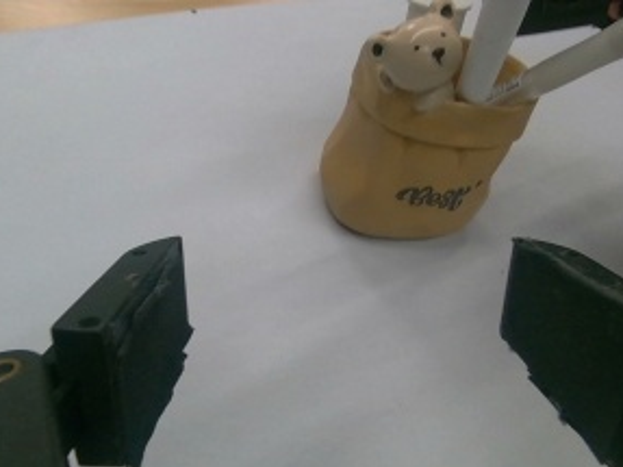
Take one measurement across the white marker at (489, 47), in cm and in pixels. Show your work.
Real span ≈ 1.2 cm
Edge pixels: (472, 40), (506, 54)
Apparent span = √((506 − 472)² + (54 − 40)²) = 37 px
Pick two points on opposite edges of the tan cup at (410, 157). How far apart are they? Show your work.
Real span ≈ 7.5 cm
Edge pixels: (332, 134), (488, 180)
Apparent span = √((488 − 332)² + (180 − 134)²) = 163 px
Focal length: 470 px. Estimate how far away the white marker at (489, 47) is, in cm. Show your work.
Depth = focal length × real span / apparent span = 470 × 1.2 / 37 = 15.2 cm
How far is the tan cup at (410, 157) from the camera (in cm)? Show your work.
Depth = focal length × real span / apparent span = 470 × 7.5 / 163 = 21.6 cm
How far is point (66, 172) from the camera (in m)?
0.235
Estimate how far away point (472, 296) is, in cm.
22.1
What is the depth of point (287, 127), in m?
0.289
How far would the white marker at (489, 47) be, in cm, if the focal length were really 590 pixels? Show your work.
Depth = focal length × real span / apparent span = 590 × 1.2 / 37 = 19.1 cm
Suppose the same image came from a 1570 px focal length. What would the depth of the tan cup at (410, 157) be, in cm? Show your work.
Depth = focal length × real span / apparent span = 1570 × 7.5 / 163 = 72.2 cm
